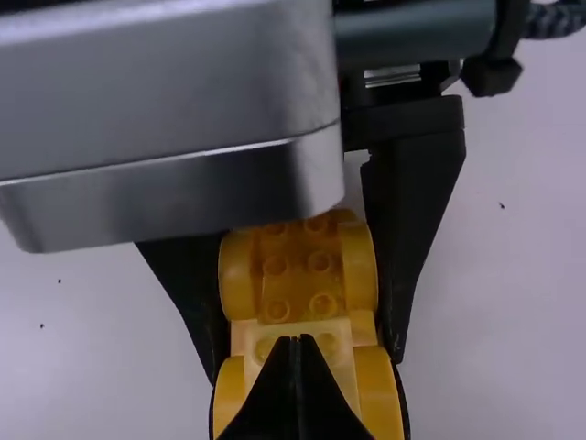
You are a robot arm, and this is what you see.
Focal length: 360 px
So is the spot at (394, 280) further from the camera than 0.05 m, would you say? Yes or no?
yes
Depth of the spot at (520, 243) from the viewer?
0.151 m
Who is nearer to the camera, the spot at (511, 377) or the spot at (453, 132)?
the spot at (453, 132)
